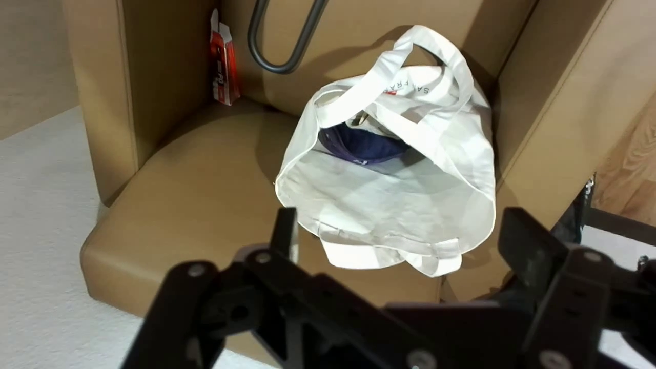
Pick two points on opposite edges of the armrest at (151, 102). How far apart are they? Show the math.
True size ≈ 23.0 cm
Edges: (80, 102), (205, 102)
Size in the image = 205 - 80 = 125 px
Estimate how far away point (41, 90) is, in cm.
97.4
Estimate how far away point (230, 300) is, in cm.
11.1
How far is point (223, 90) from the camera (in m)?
0.802
